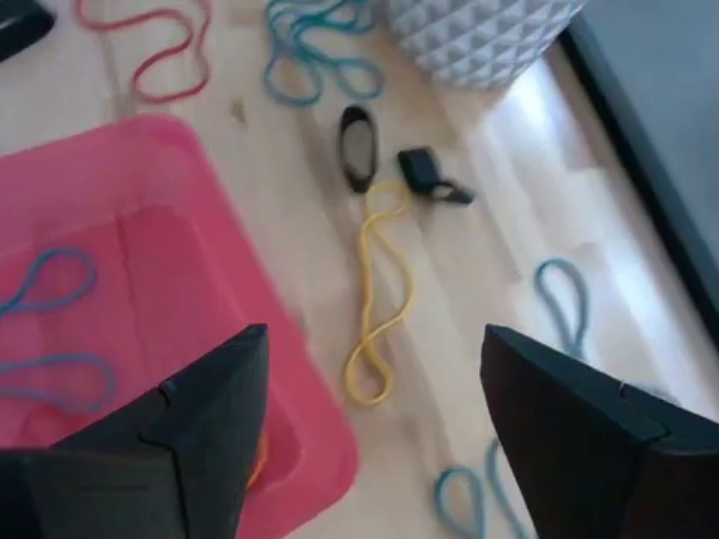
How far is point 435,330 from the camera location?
29.5 centimetres

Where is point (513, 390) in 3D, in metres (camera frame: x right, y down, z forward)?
(0.029, 0.023, 0.093)

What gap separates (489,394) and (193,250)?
0.682 feet

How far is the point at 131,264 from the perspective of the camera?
0.845ft

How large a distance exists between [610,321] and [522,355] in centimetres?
27.9

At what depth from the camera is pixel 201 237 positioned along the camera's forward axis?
0.895 feet

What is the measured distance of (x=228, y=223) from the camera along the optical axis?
0.227 meters

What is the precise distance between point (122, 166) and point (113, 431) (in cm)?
21.6

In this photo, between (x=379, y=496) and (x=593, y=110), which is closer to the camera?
(x=379, y=496)

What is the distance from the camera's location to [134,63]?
0.299 metres

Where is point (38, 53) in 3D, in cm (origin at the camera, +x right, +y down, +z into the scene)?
(-19.4, -13.1, 28.3)

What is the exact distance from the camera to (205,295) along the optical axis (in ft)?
0.865

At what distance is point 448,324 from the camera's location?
0.299 meters

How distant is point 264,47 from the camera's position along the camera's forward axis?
330 mm

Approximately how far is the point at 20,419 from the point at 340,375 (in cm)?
15.7

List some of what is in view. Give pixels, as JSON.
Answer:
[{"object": "yellow band", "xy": [378, 292]}]

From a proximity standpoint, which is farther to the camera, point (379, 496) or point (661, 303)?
point (661, 303)

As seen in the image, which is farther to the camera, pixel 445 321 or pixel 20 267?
pixel 445 321
